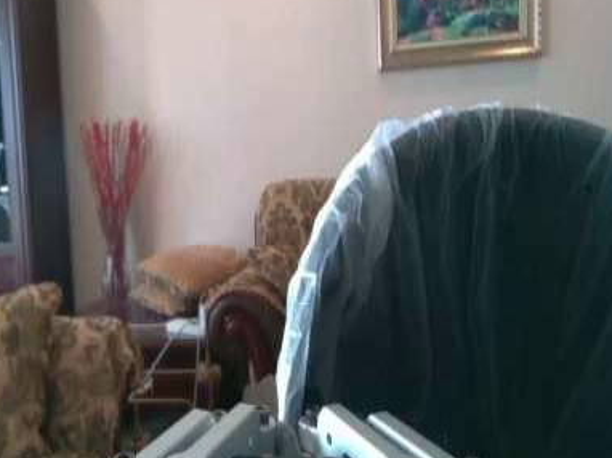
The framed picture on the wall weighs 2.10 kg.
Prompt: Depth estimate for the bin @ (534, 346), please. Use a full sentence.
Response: The range from the camera to the bin @ (534, 346) is 1 ft.

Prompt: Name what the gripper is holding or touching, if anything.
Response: edge of a thin, white, see-through covering

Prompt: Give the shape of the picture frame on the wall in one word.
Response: rectangular

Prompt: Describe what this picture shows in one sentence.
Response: A gripper is at the edge of a large, dark, rounded object draped in thin white see-through material, in a living room with patterned seating, a vase of red stems and a framed picture on the wall.

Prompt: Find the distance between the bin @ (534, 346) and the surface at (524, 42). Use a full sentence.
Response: A straight line from the bin @ (534, 346) to the surface at (524, 42) would be 9 ft long.

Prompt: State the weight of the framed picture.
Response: 2.10 kg

